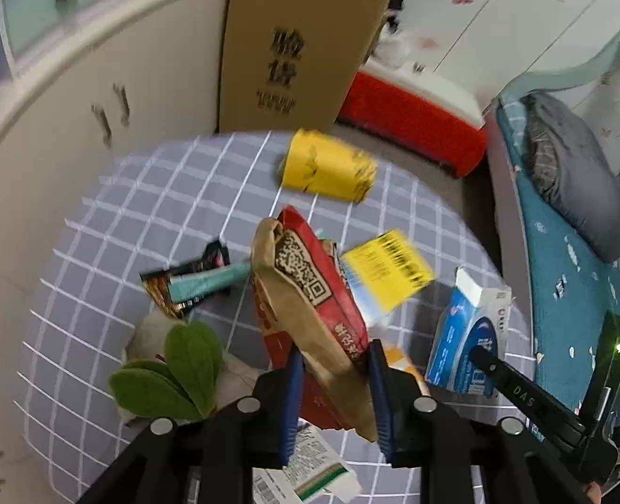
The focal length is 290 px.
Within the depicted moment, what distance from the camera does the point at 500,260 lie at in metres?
1.224

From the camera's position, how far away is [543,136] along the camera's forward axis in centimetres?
90.4

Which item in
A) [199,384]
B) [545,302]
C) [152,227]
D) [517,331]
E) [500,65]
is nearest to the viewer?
[199,384]

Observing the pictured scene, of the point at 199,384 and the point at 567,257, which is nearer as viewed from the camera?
the point at 199,384

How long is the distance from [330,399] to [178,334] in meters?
0.128

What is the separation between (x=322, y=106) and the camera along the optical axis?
36.54 inches

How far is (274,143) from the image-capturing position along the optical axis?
0.325 meters

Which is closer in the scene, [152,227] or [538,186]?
[152,227]

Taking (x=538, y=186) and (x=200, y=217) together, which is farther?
(x=538, y=186)

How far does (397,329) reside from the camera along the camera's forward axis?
0.264 metres

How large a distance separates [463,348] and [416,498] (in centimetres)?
16.2

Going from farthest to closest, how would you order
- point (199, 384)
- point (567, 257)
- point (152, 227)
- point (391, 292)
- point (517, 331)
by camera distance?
point (567, 257) → point (517, 331) → point (152, 227) → point (391, 292) → point (199, 384)

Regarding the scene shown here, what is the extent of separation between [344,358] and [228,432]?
0.058 metres

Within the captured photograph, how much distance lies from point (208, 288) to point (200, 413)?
0.308 ft

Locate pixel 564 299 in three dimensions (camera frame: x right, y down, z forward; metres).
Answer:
(0.931, 0.154, 0.753)

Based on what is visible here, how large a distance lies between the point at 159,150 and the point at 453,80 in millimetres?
1579

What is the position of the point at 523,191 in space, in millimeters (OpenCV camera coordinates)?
(866, -272, 939)

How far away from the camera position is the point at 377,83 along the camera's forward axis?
1.094 meters

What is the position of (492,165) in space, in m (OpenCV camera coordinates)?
(0.866, -0.438, 1.160)

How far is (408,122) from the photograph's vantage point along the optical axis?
1223 millimetres

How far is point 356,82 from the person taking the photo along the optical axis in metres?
1.115

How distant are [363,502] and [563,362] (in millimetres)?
923

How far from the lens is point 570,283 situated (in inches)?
31.47
